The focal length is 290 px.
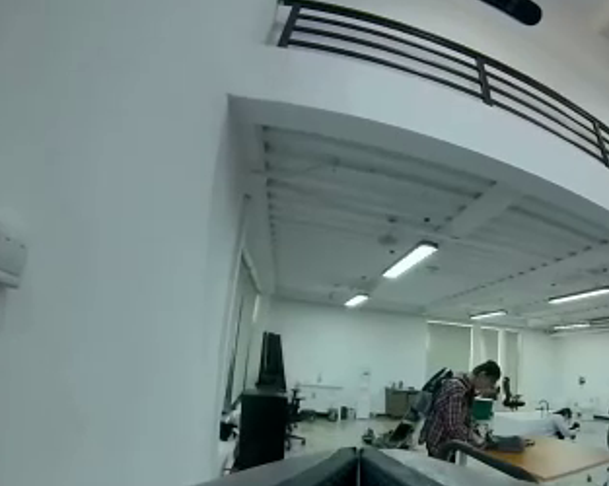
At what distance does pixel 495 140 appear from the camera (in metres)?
1.571

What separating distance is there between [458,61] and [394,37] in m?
0.536

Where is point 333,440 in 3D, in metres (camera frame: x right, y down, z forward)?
(0.398, 3.202, 4.053)

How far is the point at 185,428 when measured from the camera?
128.7 centimetres

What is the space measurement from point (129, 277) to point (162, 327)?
333 millimetres

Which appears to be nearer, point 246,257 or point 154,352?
point 154,352

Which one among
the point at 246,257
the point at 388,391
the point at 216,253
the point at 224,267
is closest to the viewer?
the point at 216,253

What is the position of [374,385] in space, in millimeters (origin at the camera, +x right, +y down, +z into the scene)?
(1470, 3068, 5651)

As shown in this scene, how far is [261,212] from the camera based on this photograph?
3.069 m

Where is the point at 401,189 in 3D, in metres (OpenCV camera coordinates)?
(0.821, -0.481, 2.460)

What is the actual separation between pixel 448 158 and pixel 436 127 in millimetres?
210

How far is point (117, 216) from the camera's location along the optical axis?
0.734m

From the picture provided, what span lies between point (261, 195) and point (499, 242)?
261.9 cm

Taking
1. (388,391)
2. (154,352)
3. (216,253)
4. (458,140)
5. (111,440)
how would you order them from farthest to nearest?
(388,391), (216,253), (458,140), (154,352), (111,440)

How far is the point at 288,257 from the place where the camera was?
14.660ft

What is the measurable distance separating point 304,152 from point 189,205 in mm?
1212

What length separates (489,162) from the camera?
1.568 meters

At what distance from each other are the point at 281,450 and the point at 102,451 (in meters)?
1.960

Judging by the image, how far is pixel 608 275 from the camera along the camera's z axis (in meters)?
2.933

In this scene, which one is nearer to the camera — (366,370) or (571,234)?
(571,234)

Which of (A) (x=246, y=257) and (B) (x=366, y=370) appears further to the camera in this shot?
(B) (x=366, y=370)

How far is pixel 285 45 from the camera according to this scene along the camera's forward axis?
1.878 meters

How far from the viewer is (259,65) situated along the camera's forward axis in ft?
5.182
